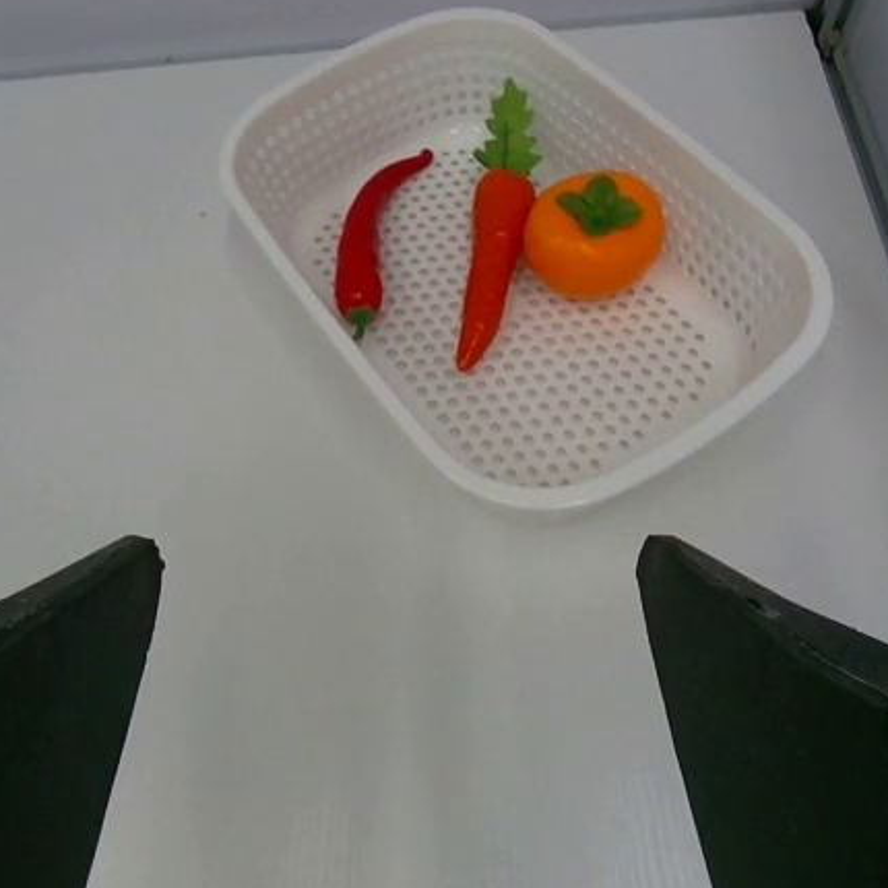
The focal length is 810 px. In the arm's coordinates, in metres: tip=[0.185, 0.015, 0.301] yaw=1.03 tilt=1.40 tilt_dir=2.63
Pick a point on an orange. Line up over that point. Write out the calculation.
Orange: at (589, 248)
Spot straight below the gripper: (467, 774)
Gap right in the picture ~ 0.082 m
Gap up in the picture ~ 0.280 m
Picture right, in the arm's axes = (cos(yaw), sin(yaw)) = (cos(1.03), sin(1.03)) = (0.515, 0.857)
Picture up, in the arm's axes = (-sin(yaw), cos(yaw)) = (-0.857, 0.515)
Move = gap right * picture right + gap up * picture up = 0.082 * (0.515, 0.857) + 0.280 * (-0.857, 0.515) = (-0.198, 0.214) m
Goal = tip + move = (0.185, 0.015) + (-0.198, 0.214) = (-0.013, 0.229) m
Distance to move = sqrt((-0.198)**2 + 0.214**2) = 0.292 m
Already lined up (within 0.02 m)? 0.292 >= 0.02, so no
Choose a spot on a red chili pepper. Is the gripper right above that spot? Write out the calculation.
Red chili pepper: at (360, 290)
Spot straight below the gripper: (467, 774)
Gap right in the picture ~ -0.059 m
Gap up in the picture ~ 0.281 m
Picture right, in the arm's axes = (cos(yaw), sin(yaw)) = (cos(1.03), sin(1.03)) = (0.515, 0.857)
Picture up, in the arm's axes = (-sin(yaw), cos(yaw)) = (-0.857, 0.515)
Move = gap right * picture right + gap up * picture up = -0.059 * (0.515, 0.857) + 0.281 * (-0.857, 0.515) = (-0.271, 0.094) m
Goal = tip + move = (0.185, 0.015) + (-0.271, 0.094) = (-0.086, 0.109) m
Distance to move = sqrt((-0.271)**2 + 0.094**2) = 0.287 m
Lined up (within 0.02 m)? 0.287 >= 0.02, so no
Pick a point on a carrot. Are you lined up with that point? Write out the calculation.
Carrot: at (506, 195)
Spot straight below the gripper: (467, 774)
Gap right in the picture ~ 0.037 m
Gap up in the picture ~ 0.338 m
Picture right, in the arm's axes = (cos(yaw), sin(yaw)) = (cos(1.03), sin(1.03)) = (0.515, 0.857)
Picture up, in the arm's axes = (-sin(yaw), cos(yaw)) = (-0.857, 0.515)
Move = gap right * picture right + gap up * picture up = 0.037 * (0.515, 0.857) + 0.338 * (-0.857, 0.515) = (-0.271, 0.206) m
Goal = tip + move = (0.185, 0.015) + (-0.271, 0.206) = (-0.086, 0.221) m
Distance to move = sqrt((-0.271)**2 + 0.206**2) = 0.340 m
Lined up (within 0.02 m)? 0.340 >= 0.02, so no
